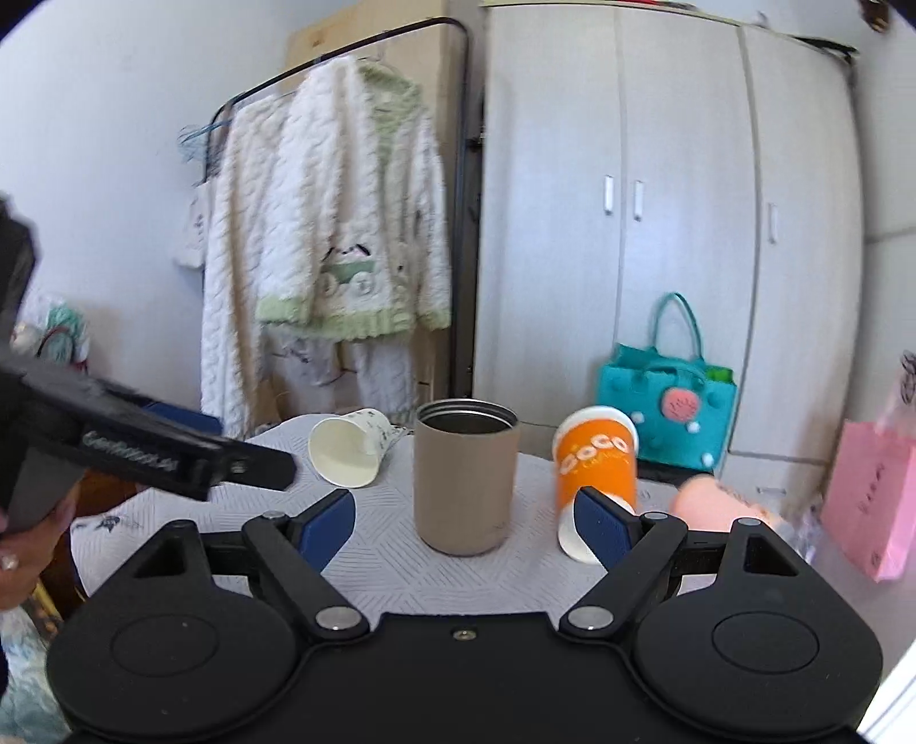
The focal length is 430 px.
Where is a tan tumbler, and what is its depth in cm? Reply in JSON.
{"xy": [465, 443], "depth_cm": 27.1}
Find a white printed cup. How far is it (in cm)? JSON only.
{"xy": [348, 448], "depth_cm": 39.1}
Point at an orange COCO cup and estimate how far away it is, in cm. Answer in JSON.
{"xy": [596, 445], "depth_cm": 34.3}
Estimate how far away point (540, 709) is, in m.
0.04
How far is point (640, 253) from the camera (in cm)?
91.4
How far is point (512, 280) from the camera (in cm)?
102.8
